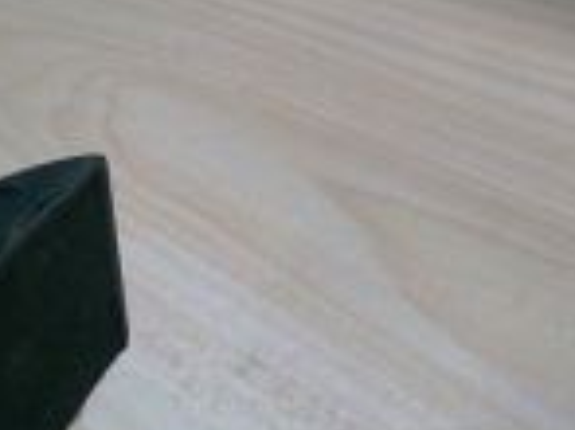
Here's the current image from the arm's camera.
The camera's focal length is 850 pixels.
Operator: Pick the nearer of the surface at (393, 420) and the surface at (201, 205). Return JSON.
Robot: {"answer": "surface at (393, 420)"}
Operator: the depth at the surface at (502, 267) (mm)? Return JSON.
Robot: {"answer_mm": 166}
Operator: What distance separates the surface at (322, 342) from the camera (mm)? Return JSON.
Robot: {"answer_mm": 164}
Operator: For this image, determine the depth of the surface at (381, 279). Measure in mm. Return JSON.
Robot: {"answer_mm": 171}
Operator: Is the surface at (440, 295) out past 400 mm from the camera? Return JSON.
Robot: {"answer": false}
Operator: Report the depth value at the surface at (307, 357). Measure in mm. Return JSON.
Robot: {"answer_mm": 163}
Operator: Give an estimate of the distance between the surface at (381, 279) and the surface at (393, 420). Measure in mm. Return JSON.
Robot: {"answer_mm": 31}
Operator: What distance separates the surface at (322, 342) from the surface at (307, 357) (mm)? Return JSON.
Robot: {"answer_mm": 4}
